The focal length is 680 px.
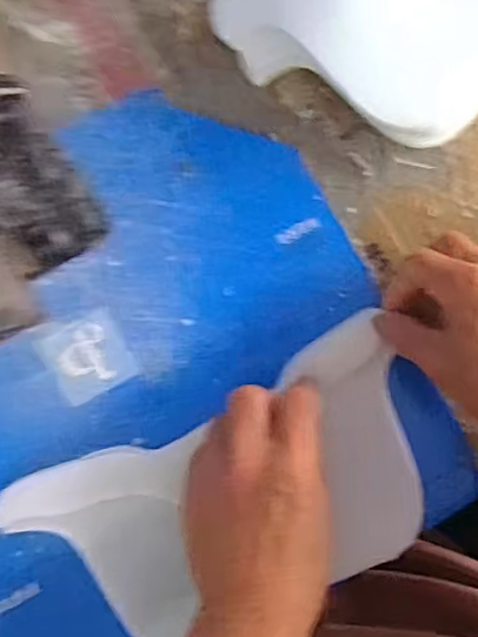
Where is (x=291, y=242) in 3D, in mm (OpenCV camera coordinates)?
(35, -48, 433)

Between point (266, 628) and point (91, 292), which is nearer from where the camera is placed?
point (266, 628)

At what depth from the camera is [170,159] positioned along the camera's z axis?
43.8 centimetres

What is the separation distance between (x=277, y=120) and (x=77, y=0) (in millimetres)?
146

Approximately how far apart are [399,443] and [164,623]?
0.170 meters

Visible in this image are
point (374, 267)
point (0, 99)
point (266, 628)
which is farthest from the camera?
point (374, 267)

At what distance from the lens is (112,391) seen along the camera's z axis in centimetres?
43.0

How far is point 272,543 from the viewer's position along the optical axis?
0.326m

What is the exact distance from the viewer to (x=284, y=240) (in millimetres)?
433

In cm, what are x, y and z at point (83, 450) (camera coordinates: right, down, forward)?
(-9.0, 8.0, 42.5)

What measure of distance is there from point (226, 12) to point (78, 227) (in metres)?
0.273

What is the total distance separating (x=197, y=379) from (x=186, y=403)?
0.016m

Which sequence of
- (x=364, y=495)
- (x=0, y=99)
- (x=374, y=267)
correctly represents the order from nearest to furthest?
(x=0, y=99) < (x=364, y=495) < (x=374, y=267)

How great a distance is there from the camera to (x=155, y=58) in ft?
1.490

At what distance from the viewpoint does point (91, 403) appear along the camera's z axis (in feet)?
1.405

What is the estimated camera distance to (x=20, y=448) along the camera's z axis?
1.400 ft

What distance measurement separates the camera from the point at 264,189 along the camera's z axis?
436 millimetres

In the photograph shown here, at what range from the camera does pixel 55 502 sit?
0.394 metres

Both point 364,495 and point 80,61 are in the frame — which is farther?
point 80,61

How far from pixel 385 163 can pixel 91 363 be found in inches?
8.79

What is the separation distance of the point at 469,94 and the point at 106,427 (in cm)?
31.3

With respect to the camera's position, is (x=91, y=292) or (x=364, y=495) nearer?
(x=364, y=495)

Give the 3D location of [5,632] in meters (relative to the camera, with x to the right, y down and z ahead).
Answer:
(-0.132, 0.183, 0.415)
